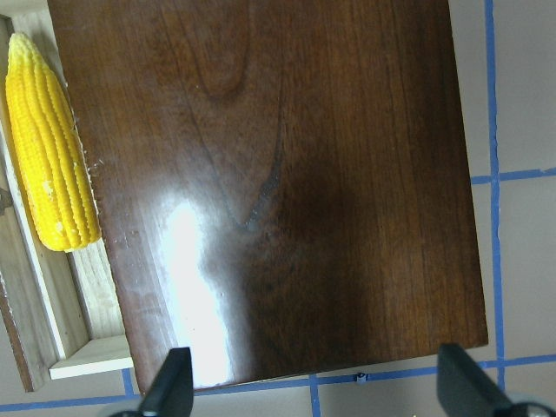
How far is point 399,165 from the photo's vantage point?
282 millimetres

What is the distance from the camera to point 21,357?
0.32 metres

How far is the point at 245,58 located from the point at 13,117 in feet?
0.65

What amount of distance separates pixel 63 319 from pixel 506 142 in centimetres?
51.0

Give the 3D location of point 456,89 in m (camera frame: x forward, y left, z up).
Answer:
(0.276, -0.121, 0.083)

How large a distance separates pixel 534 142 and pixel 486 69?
0.10m

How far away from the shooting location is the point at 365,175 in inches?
11.15

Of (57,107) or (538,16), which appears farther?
(538,16)

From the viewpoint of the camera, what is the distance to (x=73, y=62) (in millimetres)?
271

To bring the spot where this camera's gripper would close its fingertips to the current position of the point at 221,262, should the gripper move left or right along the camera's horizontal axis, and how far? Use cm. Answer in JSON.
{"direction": "left", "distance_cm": 5.5}

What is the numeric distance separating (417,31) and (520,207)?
0.32 m

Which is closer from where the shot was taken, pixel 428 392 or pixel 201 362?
pixel 201 362

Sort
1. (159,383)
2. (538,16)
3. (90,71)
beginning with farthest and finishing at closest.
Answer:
(538,16), (90,71), (159,383)

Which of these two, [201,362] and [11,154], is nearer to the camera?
[201,362]

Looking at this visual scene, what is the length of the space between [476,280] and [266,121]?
0.624ft

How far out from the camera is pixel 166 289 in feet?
0.96

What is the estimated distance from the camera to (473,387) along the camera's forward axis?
11.7 centimetres

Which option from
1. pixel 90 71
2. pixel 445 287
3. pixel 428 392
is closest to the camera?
pixel 90 71

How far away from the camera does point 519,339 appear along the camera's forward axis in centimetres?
50.8

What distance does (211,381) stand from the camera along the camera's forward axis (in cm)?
30.3

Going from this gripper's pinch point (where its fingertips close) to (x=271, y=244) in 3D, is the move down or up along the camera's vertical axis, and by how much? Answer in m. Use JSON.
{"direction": "up", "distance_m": 0.033}

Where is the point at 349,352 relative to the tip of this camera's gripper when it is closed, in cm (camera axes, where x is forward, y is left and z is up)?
(14.0, -3.9, -4.8)

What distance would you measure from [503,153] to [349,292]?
311mm

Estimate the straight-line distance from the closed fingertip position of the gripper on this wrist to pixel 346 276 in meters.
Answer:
0.14

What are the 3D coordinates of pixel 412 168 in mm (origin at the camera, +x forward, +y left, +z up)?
(283, -92, 30)

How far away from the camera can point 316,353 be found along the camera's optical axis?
0.985 ft

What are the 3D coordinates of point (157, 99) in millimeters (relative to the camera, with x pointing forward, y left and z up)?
(276, 84, 76)
